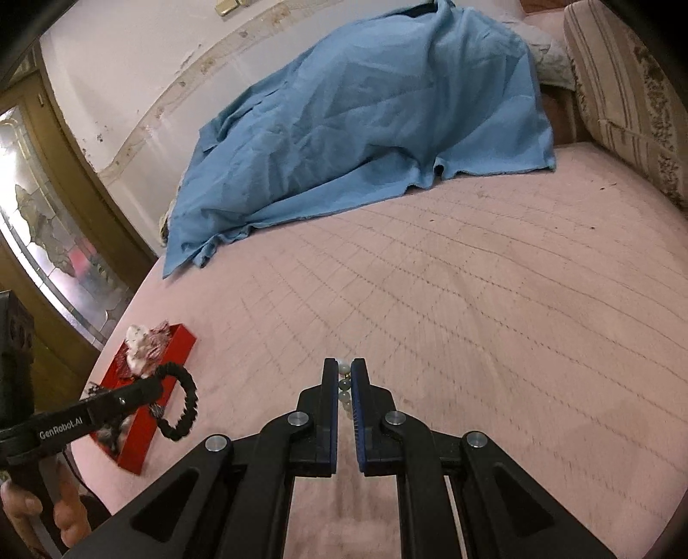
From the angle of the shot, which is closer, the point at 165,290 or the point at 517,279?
the point at 517,279

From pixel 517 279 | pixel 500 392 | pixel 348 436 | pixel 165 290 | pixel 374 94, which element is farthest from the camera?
pixel 165 290

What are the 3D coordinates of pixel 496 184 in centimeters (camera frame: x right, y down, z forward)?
(23.2, -16.5, 31.3)

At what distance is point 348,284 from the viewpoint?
301 millimetres

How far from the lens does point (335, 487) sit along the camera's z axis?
0.150 metres

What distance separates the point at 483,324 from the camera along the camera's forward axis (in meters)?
0.193

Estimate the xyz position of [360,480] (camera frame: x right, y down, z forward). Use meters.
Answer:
(0.015, 0.125, 0.149)

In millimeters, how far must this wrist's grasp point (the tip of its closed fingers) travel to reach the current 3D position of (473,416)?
102

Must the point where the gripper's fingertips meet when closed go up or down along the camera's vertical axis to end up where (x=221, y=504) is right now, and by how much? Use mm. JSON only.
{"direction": "down", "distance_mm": 19}

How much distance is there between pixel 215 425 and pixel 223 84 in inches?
37.42

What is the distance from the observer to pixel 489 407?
14.7 cm

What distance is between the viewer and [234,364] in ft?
0.937

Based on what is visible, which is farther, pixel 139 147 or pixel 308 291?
pixel 139 147

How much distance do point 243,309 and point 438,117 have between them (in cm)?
45.0

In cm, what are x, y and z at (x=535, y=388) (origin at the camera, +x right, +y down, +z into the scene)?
(13.5, 6.3, 13.7)

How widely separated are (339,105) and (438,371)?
44.2 cm

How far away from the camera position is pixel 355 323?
0.256 m

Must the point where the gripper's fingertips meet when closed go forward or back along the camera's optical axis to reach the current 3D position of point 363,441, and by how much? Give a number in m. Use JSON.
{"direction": "back", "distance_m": 0.058}

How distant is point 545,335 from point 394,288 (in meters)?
0.155

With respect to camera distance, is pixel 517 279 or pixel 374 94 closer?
pixel 517 279

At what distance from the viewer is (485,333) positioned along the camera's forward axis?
0.187m

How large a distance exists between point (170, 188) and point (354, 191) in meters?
0.956

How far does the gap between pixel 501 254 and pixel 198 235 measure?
661mm

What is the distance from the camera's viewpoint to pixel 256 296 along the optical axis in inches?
14.38

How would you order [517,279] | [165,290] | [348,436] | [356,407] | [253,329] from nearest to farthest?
[356,407], [348,436], [517,279], [253,329], [165,290]

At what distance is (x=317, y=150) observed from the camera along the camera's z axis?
435 millimetres

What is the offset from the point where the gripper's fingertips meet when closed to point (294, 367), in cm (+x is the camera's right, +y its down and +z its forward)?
(-4.5, 3.2, 11.9)
